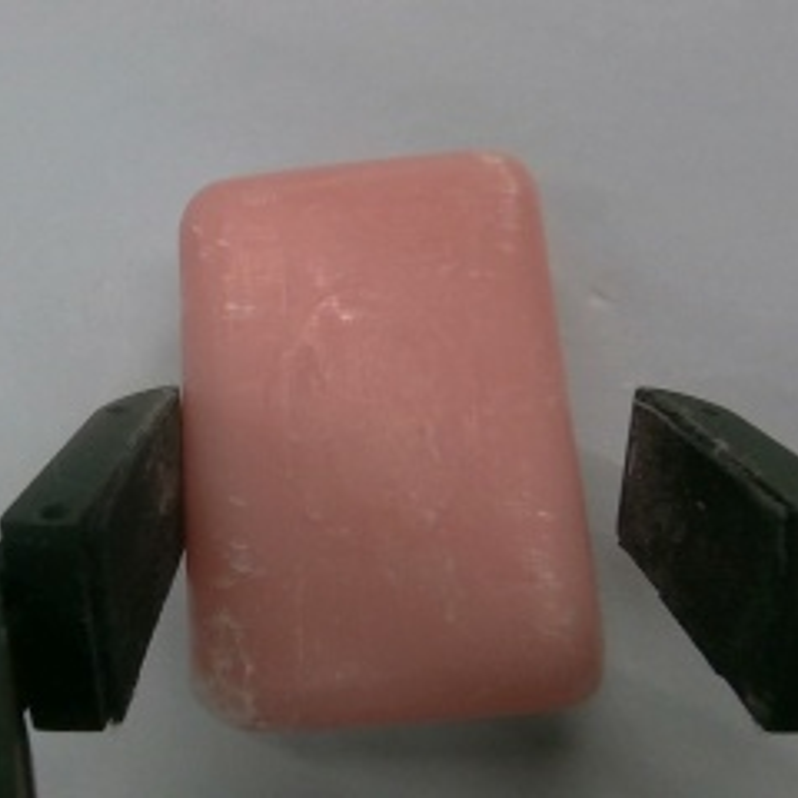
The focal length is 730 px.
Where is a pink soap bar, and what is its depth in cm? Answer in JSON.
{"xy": [390, 573], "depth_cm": 7.8}
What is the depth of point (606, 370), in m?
0.119
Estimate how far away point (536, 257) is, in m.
0.086
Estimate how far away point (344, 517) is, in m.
0.080
